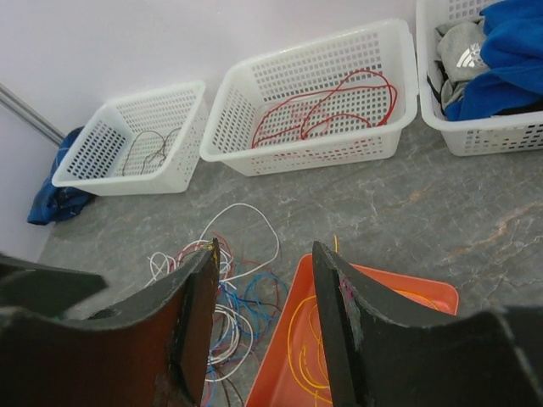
Looking through the camera, the point at (x=23, y=155) is about 0.856 m away.
The distance from the camera to the point at (x=453, y=139) is 0.441 m.
The point at (x=344, y=151) has a depth from the camera of 0.507 m.
The straight-line distance between the point at (x=362, y=122) and the point at (x=344, y=151) is 0.116 m.
In this image, the depth of the point at (x=118, y=102) is roughly 0.822 m.
From the camera's viewpoint, the closer of the point at (x=324, y=238) and the point at (x=362, y=122) is the point at (x=324, y=238).
The point at (x=324, y=238) lies at a distance from the point at (x=453, y=139) of about 0.223 m.
